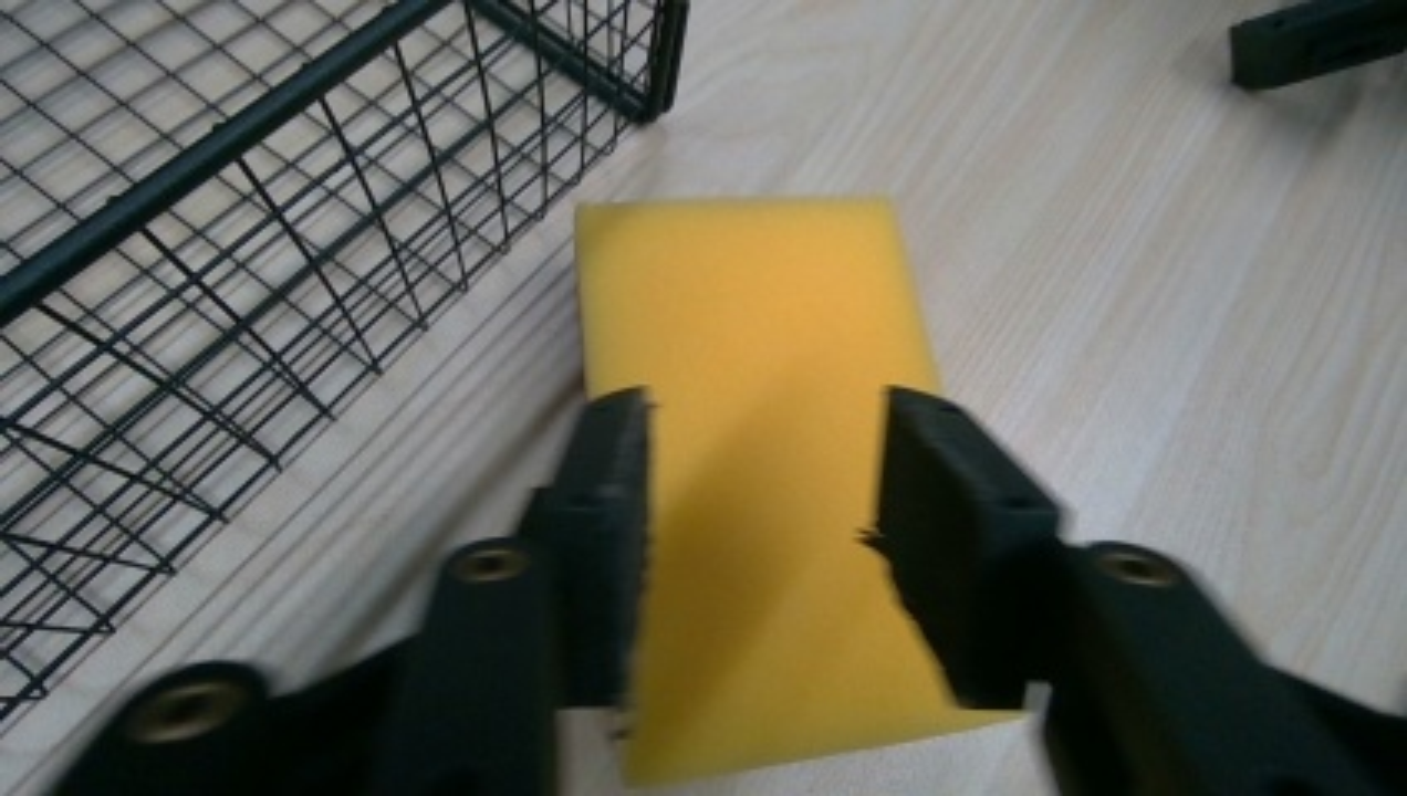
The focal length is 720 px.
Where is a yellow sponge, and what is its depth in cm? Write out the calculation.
Location: (748, 310)
Opposite edges: (755, 203), (809, 755)
Size in pixels = sqrt((809 - 755)^2 + (755 - 203)^2) = 555 px
Actual size: about 10.4 cm
Depth = focal length * actual size / size in pixels = 720 * 10.4 / 555 = 13.5 cm
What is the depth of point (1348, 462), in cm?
18.9
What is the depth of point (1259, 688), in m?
0.052
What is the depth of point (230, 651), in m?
0.136
